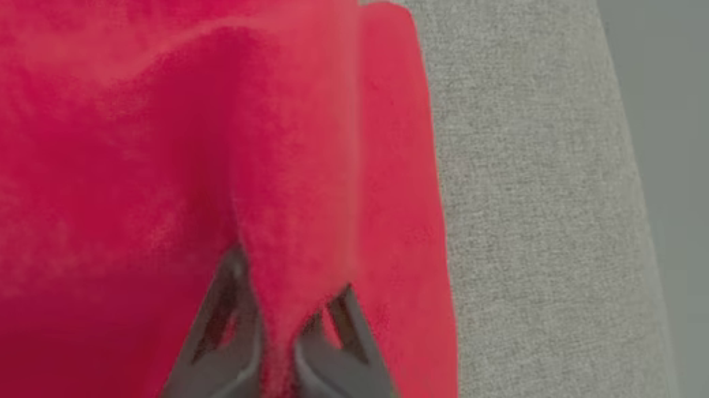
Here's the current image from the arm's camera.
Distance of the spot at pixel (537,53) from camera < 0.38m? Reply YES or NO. YES.
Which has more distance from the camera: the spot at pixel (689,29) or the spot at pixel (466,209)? The spot at pixel (689,29).
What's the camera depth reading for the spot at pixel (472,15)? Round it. 0.25m.
